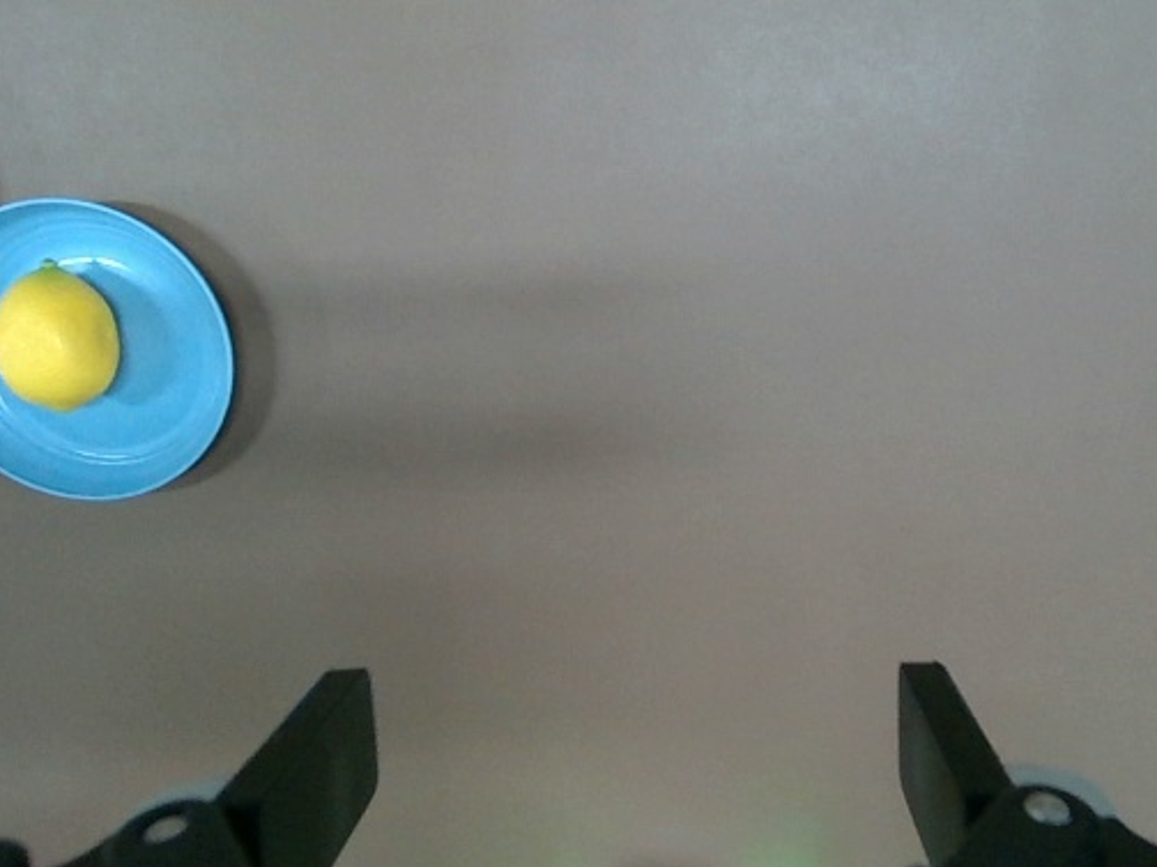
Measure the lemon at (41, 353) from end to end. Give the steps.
Physical size ≈ 7.3 cm
Edge pixels: (9, 386), (100, 295)
Apparent size = sqrt((100 - 9)^2 + (386 - 295)^2) = 129 px
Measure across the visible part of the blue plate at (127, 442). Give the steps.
Physical size ≈ 19.3 cm
Edge pixels: (95, 205), (95, 497)
Apparent size = 497 - 205 = 292 px
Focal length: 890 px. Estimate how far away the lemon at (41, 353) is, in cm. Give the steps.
Depth = focal length * physical size / apparent size = 890 * 7.3 / 129 = 50.4 cm
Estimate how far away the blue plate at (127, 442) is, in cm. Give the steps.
Depth = focal length * physical size / apparent size = 890 * 19.3 / 292 = 58.8 cm
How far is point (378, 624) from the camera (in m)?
0.63
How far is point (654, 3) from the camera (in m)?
0.55
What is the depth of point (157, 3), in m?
0.54
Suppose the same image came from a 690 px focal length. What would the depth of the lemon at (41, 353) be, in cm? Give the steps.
Depth = focal length * physical size / apparent size = 690 * 7.3 / 129 = 39.0 cm
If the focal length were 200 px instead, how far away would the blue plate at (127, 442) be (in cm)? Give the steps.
Depth = focal length * physical size / apparent size = 200 * 19.3 / 292 = 13.2 cm
